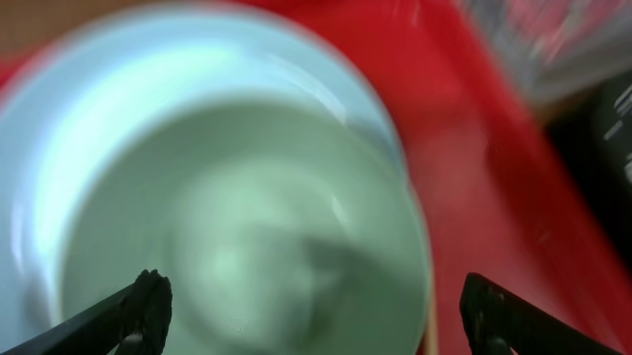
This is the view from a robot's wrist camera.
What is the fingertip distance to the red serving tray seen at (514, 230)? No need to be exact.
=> The fingertips are 0.13 m from the red serving tray seen at (514, 230).
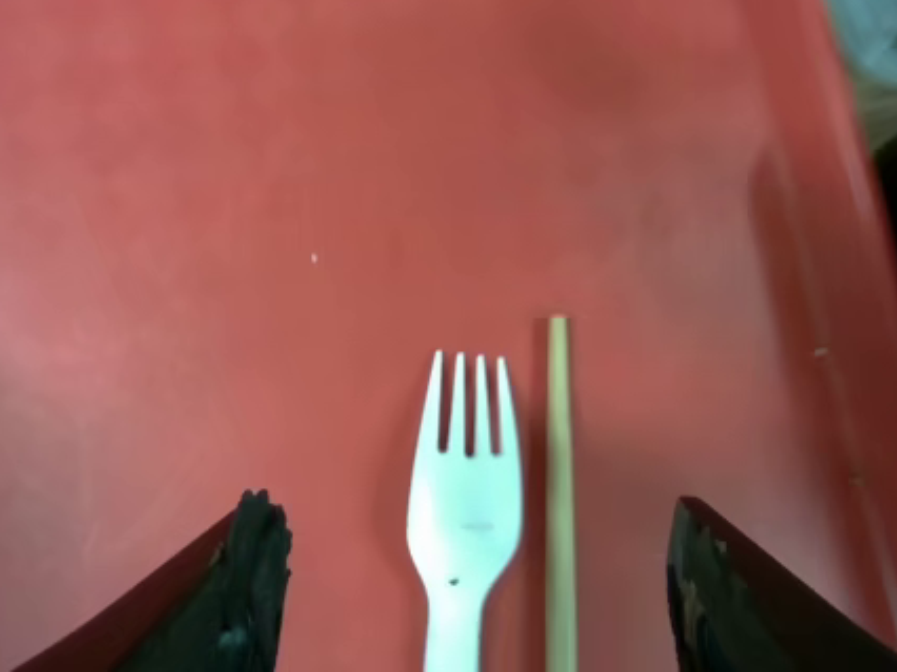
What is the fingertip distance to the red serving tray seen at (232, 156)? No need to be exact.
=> The fingertips are 0.11 m from the red serving tray seen at (232, 156).
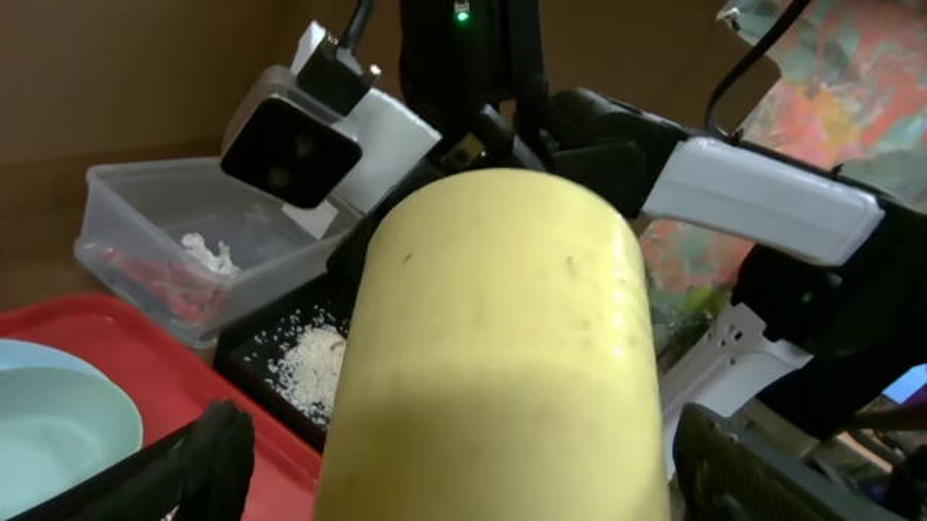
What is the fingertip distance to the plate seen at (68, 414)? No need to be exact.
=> The fingertips are 0.41 m from the plate seen at (68, 414).
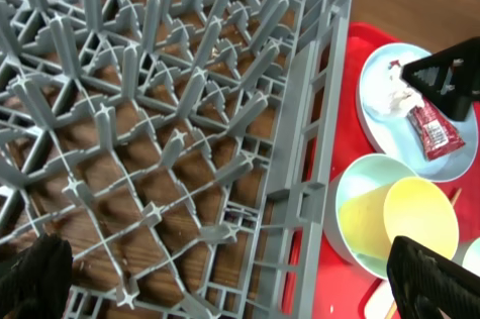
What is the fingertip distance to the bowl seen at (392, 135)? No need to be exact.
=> The fingertips are 0.36 m from the bowl seen at (392, 135).
